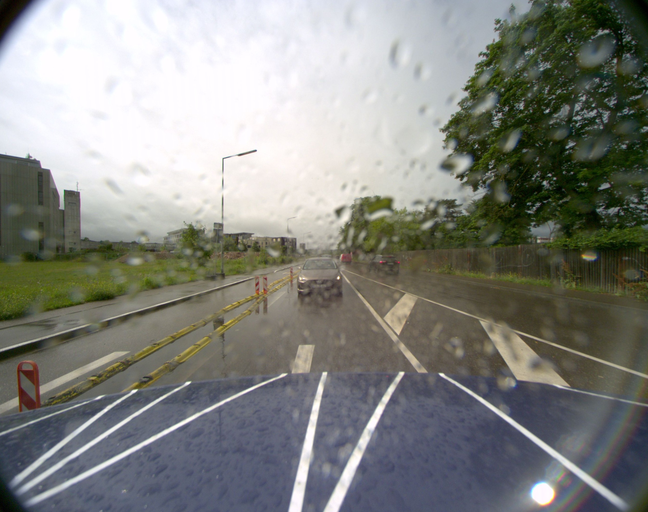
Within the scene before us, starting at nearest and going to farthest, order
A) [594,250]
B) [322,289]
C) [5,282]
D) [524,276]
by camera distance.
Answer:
1. [322,289]
2. [594,250]
3. [524,276]
4. [5,282]

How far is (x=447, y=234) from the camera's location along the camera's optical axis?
65287 millimetres

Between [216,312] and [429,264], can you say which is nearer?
[216,312]

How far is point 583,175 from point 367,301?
1594 centimetres

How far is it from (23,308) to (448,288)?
21.7 metres

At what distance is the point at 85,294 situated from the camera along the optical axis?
7.36 meters

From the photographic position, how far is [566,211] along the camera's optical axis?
49.7 ft

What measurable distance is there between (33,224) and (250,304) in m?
85.7

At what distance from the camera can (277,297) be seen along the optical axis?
9.03m

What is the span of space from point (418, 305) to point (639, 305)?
714cm

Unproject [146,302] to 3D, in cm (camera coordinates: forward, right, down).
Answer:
(779, -611, 152)

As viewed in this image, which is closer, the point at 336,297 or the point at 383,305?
the point at 383,305

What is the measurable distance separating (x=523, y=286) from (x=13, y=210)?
95.7 m

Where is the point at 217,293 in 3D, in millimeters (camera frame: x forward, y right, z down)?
(10457, -4935, 1606)

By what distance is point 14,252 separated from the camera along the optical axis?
179 ft

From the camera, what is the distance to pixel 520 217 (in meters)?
20.2

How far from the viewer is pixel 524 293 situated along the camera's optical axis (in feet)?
31.9

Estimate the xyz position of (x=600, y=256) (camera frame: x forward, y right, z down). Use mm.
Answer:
(9156, 11093, -78)

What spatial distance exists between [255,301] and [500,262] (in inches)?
566

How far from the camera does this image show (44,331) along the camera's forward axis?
196 inches

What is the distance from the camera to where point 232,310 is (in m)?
6.88

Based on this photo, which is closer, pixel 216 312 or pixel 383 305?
pixel 216 312

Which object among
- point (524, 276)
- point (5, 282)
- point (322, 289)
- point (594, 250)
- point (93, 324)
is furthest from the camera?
point (5, 282)
